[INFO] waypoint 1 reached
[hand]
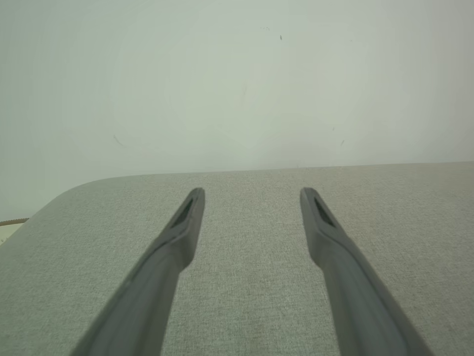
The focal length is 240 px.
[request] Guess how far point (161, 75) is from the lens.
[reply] 52.3cm.
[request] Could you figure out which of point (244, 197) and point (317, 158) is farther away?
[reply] Point (317, 158).
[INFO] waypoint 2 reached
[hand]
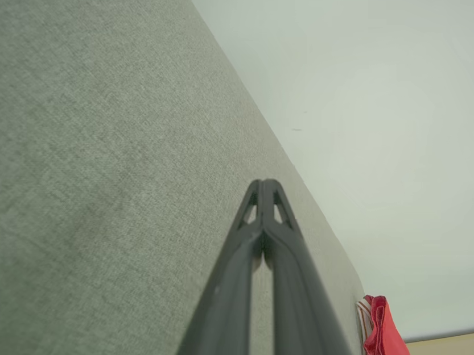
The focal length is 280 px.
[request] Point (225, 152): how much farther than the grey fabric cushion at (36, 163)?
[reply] 13.1cm.
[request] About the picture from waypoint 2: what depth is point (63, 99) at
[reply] 12.8cm.
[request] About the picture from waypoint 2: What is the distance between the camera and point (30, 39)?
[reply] 12.3cm.
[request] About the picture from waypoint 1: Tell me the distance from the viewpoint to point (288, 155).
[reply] 60.1cm.
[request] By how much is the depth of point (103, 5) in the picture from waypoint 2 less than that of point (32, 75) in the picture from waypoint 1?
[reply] 34.9cm.
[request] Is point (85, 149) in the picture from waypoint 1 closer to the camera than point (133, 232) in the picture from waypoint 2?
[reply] No.
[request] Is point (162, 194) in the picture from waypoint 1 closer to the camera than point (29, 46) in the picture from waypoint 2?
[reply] No.
